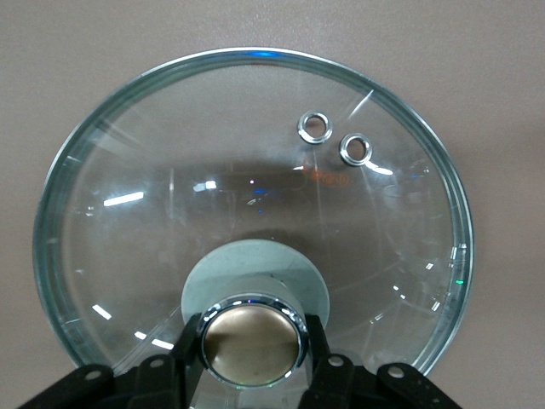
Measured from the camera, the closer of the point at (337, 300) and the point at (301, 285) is the point at (301, 285).
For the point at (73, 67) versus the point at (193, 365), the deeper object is the point at (73, 67).
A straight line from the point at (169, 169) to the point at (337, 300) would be 12 centimetres long.
